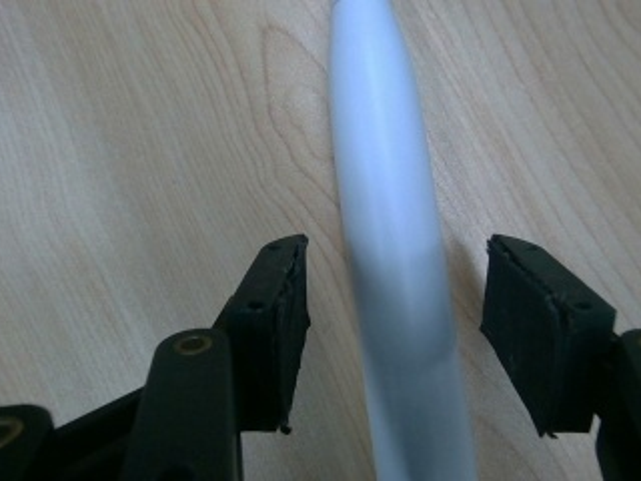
Point (x=571, y=333) is at a depth of 65 mm.
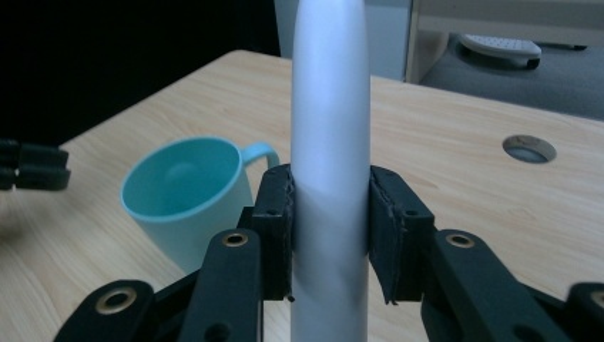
Point (x=205, y=147) is at a depth of 253 mm.
